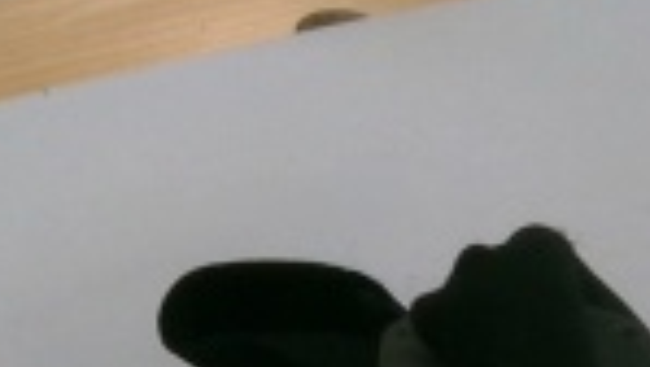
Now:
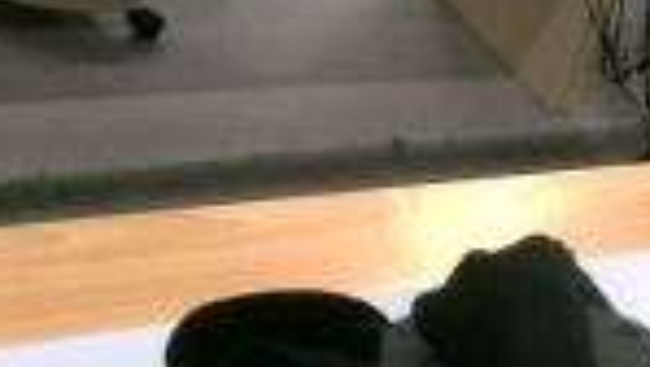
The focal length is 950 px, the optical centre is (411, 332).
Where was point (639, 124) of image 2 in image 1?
out of view
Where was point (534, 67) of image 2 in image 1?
out of view
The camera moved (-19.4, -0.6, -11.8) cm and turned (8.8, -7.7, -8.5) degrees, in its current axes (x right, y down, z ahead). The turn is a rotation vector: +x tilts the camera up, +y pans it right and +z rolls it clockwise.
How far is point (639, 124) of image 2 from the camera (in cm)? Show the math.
Match in image 1: out of view, so can't triangulate
Depth by eye ≈ 183.4 cm
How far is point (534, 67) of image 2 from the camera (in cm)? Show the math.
Match in image 1: out of view, so can't triangulate
Depth by eye ≈ 183.3 cm
